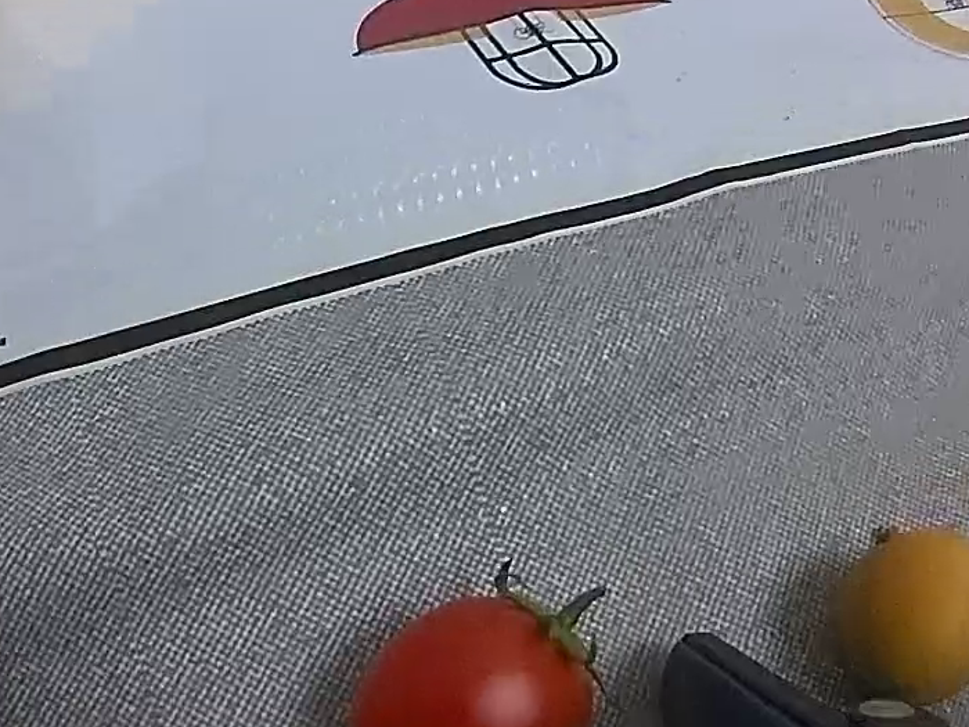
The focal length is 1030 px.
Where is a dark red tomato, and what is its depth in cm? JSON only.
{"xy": [472, 713], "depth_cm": 12.6}
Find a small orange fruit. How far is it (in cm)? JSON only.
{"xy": [926, 607], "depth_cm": 13.2}
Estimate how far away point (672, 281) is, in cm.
18.7
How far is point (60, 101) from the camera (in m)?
0.211
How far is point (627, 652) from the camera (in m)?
0.149
